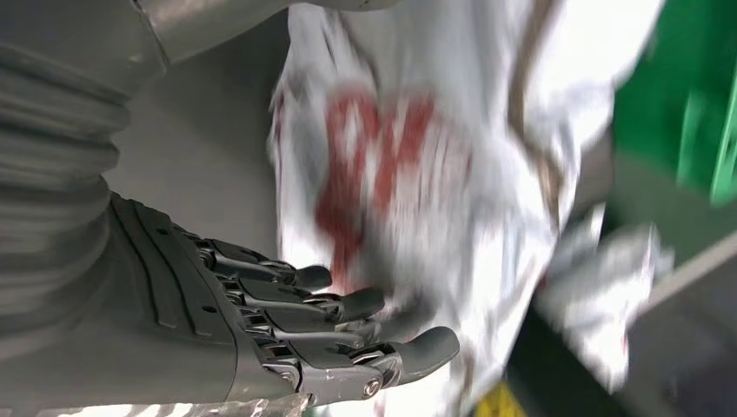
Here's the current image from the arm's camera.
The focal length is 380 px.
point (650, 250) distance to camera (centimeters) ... 39.0
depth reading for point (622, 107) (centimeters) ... 31.9
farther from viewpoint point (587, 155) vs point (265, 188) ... point (587, 155)
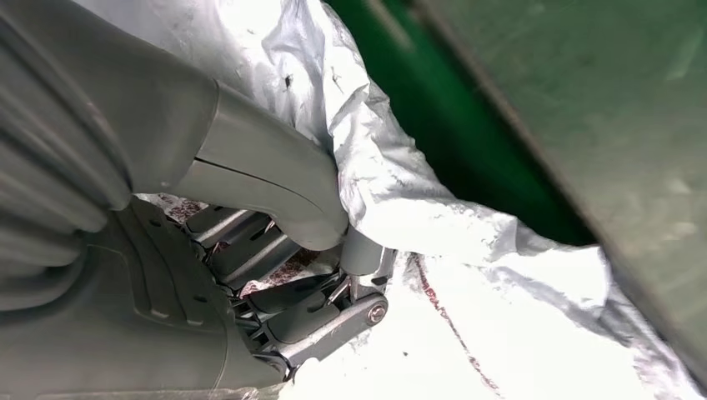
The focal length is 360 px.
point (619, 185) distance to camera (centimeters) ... 13.4
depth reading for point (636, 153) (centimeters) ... 12.7
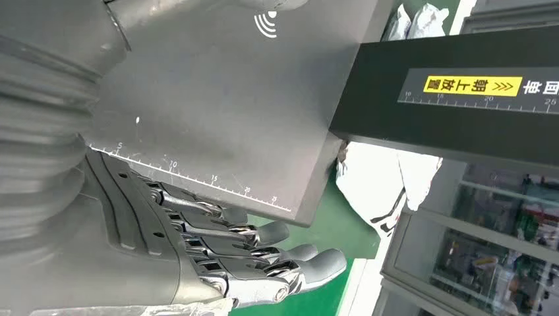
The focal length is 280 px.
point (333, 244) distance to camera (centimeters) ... 55.6
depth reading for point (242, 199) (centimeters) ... 34.1
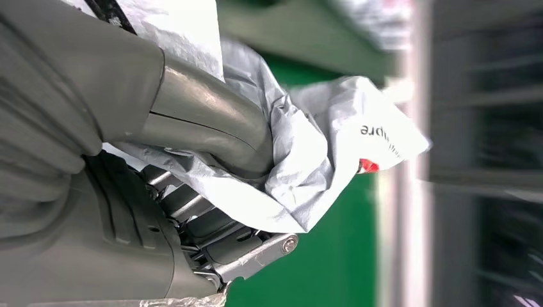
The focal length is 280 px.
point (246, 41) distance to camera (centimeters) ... 30.7
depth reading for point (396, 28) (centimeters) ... 40.1
